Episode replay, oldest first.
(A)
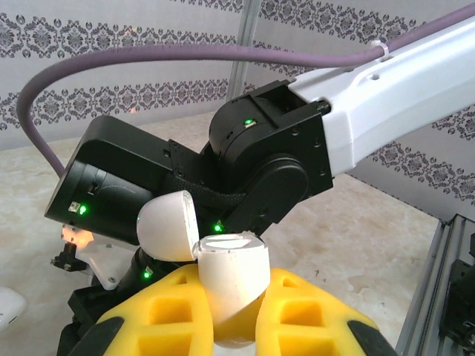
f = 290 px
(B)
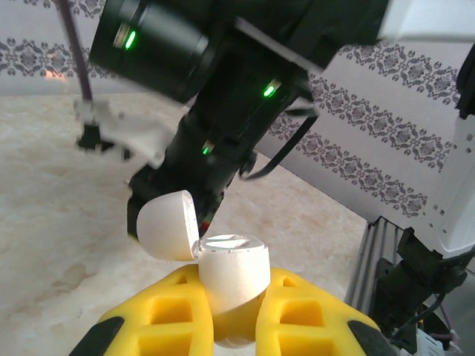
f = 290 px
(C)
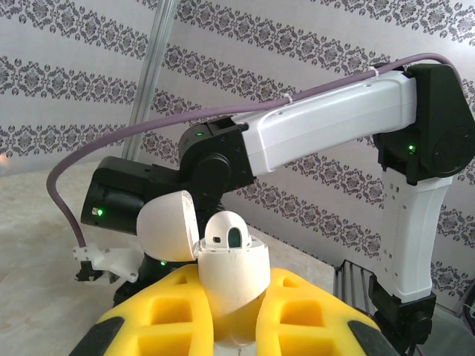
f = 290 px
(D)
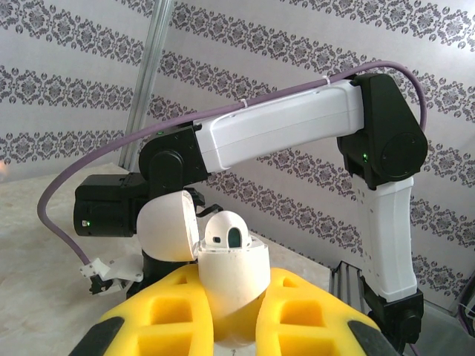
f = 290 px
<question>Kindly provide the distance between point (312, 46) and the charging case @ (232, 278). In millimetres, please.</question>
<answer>769 mm</answer>
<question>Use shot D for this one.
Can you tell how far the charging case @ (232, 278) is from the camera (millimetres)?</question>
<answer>74 mm</answer>
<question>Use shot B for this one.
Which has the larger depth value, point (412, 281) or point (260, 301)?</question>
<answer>Point (412, 281)</answer>
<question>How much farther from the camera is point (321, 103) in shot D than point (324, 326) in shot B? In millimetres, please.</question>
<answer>245 mm</answer>
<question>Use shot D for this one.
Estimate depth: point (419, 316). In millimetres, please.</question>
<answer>417 mm</answer>
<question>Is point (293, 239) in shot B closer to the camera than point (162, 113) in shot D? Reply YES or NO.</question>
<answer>YES</answer>
